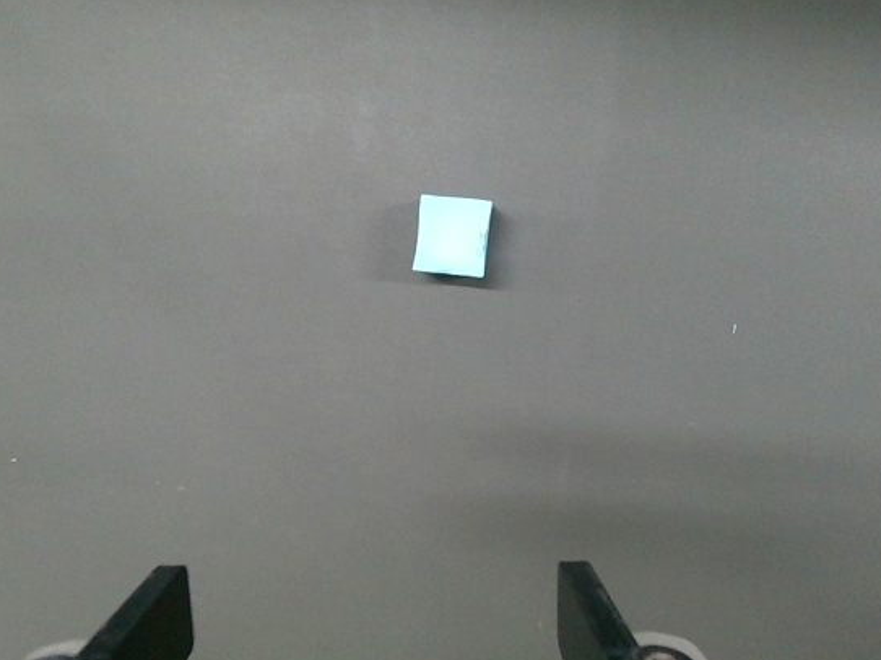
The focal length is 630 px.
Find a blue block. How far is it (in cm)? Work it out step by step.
Location: (452, 221)
Endpoints: (448, 273), (456, 197)
Size in the image = sqrt((456 - 448)^2 + (273 - 197)^2) = 76 px
True size: about 6.0 cm
Depth = focal length * true size / size in the image = 630 * 6.0 / 76 = 49.7 cm
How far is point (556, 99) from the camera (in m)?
0.530
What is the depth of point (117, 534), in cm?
65.3
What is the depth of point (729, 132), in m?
0.519
